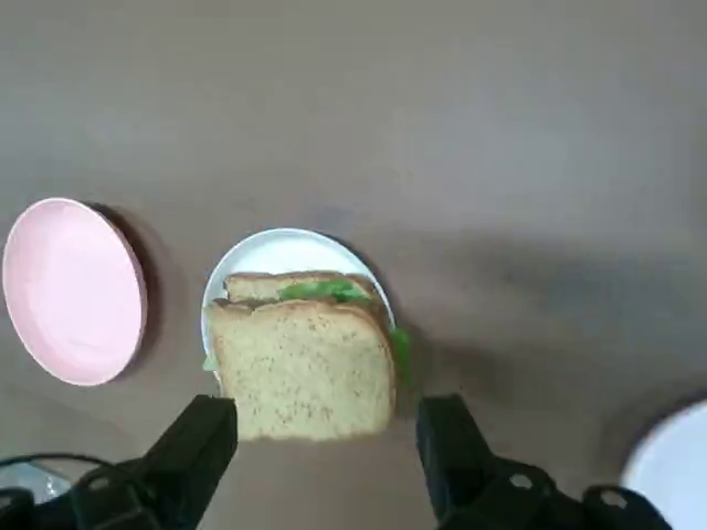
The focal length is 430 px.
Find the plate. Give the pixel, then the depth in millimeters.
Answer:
(285, 247), 366 millimeters

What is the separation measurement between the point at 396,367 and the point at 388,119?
0.617 ft

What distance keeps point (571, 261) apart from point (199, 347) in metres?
0.342

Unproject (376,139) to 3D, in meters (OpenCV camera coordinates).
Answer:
(0.015, -0.102, 0.335)

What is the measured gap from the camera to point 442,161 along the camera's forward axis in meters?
0.320

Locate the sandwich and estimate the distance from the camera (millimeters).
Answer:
[306,364], 313 millimeters

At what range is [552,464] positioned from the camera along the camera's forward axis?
1.058ft

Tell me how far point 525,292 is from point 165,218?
1.097 ft

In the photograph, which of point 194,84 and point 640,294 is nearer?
point 640,294

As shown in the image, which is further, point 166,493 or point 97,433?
point 97,433

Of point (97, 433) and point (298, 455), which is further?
point (97, 433)

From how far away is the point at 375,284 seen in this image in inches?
13.17

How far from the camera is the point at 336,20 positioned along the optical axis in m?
0.333

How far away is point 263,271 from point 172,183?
5.08 inches

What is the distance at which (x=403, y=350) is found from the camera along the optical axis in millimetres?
340

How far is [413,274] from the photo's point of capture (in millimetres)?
339

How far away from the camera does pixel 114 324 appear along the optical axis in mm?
452

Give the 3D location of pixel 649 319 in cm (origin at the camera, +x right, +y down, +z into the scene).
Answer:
(19.9, 3.4, 28.8)

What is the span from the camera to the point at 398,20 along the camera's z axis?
1.041 feet
